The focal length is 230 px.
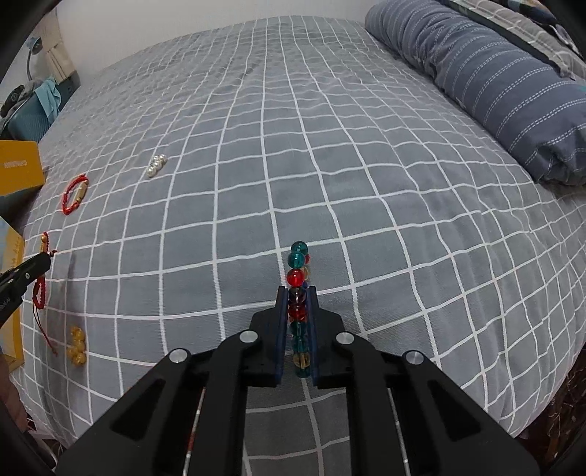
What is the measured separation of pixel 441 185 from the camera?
0.667 ft

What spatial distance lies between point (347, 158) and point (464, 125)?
27.2cm

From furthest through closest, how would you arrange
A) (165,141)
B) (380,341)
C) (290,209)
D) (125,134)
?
(125,134), (165,141), (290,209), (380,341)

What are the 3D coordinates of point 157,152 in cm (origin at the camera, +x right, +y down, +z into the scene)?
(-18.4, -11.0, 23.5)

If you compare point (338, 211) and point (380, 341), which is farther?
point (338, 211)

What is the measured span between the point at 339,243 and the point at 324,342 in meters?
0.106

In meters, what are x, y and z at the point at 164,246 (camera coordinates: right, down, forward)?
(-0.114, 0.007, 0.166)

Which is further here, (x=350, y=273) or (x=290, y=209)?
(x=290, y=209)

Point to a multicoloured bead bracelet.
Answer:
[298, 267]

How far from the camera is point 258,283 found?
0.155 m

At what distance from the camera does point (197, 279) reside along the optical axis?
0.155 m

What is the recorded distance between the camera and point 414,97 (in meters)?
0.334

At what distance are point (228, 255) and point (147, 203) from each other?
0.112m

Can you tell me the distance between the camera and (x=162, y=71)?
468 mm

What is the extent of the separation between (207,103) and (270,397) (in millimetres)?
403

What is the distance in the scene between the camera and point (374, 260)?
165mm

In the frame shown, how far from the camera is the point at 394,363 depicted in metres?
0.064

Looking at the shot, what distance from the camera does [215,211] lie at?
0.184 metres
